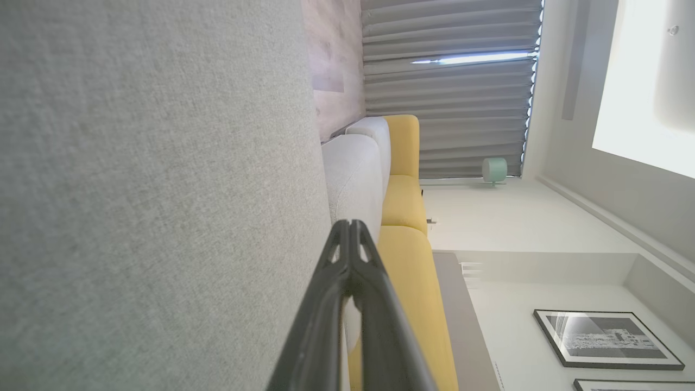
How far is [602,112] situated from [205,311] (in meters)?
3.392

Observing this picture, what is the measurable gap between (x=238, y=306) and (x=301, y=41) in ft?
1.007

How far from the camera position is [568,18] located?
2689mm

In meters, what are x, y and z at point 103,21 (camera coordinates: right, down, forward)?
(-0.095, -0.073, 0.097)

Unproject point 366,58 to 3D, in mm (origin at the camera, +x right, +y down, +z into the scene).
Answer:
(239, -1828, 3242)

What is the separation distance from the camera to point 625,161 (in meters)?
2.116

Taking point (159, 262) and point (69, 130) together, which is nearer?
point (69, 130)

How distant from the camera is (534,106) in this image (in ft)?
10.112

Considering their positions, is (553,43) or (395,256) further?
(553,43)

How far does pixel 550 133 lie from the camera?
3.154 metres

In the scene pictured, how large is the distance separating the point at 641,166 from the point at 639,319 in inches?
47.29

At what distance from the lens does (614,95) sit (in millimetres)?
2245

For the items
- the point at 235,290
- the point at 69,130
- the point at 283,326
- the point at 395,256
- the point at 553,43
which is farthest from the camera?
the point at 553,43

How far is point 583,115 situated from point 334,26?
262.9 cm

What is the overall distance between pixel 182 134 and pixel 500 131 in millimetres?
3853

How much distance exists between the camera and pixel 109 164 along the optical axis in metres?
0.101

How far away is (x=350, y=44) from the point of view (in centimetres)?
243.3

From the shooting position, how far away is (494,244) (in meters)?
1.991

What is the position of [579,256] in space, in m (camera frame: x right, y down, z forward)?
(1.631, 0.344, 1.806)

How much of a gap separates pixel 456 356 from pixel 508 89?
3.176 m

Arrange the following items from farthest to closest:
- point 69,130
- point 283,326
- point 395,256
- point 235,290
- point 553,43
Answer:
1. point 553,43
2. point 395,256
3. point 283,326
4. point 235,290
5. point 69,130

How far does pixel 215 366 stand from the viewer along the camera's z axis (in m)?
0.156

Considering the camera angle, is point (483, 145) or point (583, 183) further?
point (483, 145)
